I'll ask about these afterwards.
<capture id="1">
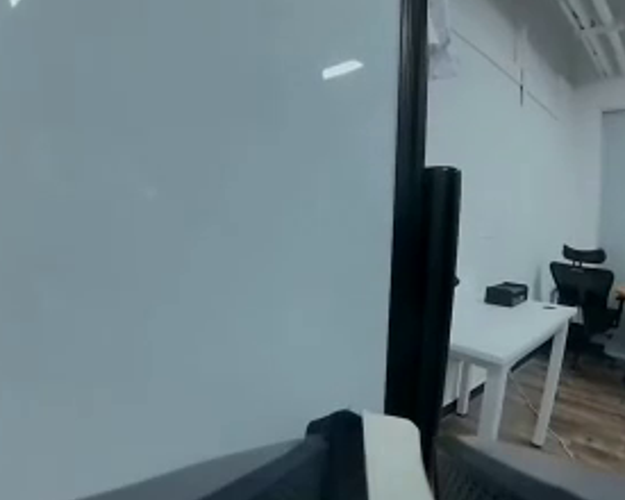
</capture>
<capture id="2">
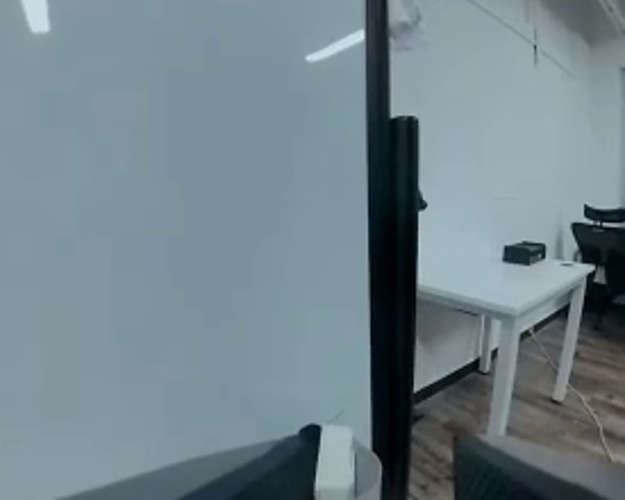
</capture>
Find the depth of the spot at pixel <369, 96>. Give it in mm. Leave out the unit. 222
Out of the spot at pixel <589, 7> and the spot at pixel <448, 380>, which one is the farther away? spot at pixel <589, 7>
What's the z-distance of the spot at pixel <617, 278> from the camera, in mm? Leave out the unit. 2211
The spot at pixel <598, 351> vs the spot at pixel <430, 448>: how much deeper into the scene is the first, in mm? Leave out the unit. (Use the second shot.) 606
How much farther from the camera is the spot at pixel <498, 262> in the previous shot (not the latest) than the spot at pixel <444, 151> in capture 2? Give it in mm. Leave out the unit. 483
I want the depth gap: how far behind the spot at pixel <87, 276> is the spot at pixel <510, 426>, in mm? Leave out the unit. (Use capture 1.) 1588
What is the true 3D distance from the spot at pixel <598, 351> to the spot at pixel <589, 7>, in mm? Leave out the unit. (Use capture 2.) 3476
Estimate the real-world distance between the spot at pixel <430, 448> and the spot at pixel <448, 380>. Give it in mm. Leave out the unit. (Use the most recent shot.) 575
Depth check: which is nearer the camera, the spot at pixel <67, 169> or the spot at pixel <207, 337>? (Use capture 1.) spot at pixel <67, 169>
